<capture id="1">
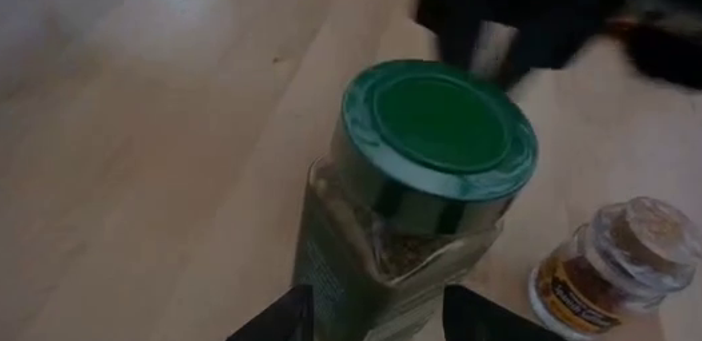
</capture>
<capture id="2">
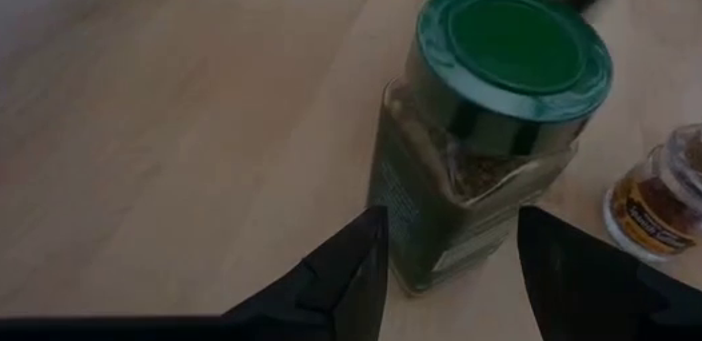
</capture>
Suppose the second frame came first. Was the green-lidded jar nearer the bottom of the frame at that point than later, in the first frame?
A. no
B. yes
A
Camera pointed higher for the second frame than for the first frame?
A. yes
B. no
B
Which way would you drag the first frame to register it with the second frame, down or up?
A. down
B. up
B
